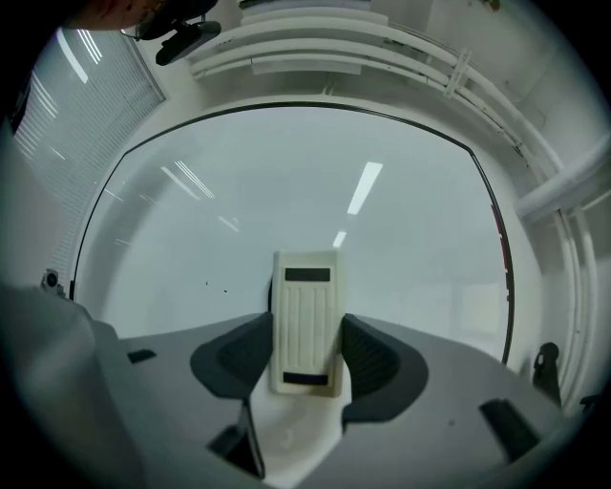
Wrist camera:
Find the whiteboard. Give the pixel, then the depth in cm. (287, 182), 16.8 cm
Compare the spot at (229, 297) with the ribbed eraser: which one is closer to the camera? The ribbed eraser.
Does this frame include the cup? No.
